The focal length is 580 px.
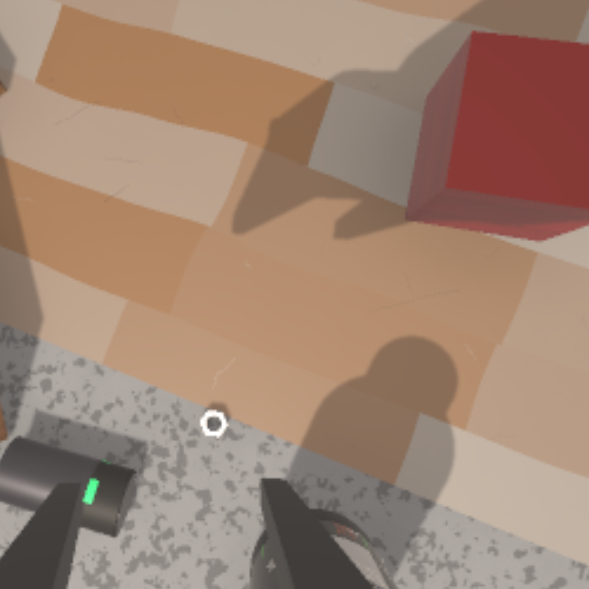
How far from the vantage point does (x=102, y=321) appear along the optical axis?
0.23 metres

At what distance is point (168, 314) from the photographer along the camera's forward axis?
23.6 centimetres

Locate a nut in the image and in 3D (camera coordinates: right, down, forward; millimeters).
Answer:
[208, 429], at (-37, 54, 228)

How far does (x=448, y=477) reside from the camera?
0.24 metres

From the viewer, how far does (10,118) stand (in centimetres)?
23.7

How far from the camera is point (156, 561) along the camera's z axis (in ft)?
0.75

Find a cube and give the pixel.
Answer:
(526, 137)

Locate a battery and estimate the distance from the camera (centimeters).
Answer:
(53, 465), 20.8 centimeters
